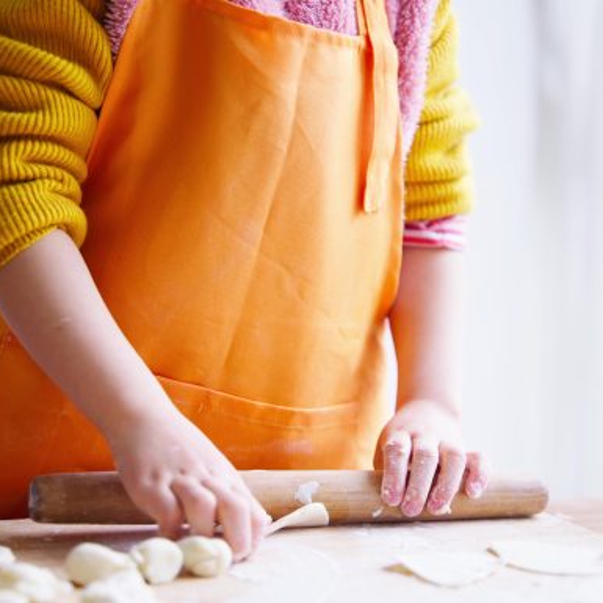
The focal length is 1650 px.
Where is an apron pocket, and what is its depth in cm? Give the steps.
Position in the image: (276, 429)
Opposite edges: (168, 395), (371, 450)
Apparent span = √((371 - 168)² + (450 - 395)²) = 210 px
Actual span ≈ 16.6 cm
Depth = focal length · actual span / apparent span = 1650 · 16.6 / 210 = 130.4 cm
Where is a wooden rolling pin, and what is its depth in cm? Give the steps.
Position in the image: (279, 495)
Opposite edges: (30, 495), (547, 495)
Apparent span = 547 - 30 = 517 px
Actual span ≈ 36.9 cm
Depth = focal length · actual span / apparent span = 1650 · 36.9 / 517 = 117.8 cm
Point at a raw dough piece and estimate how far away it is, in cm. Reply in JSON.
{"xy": [550, 558], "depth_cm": 114.2}
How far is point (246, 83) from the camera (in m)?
1.230
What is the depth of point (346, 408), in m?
1.340
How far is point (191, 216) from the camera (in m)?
1.233
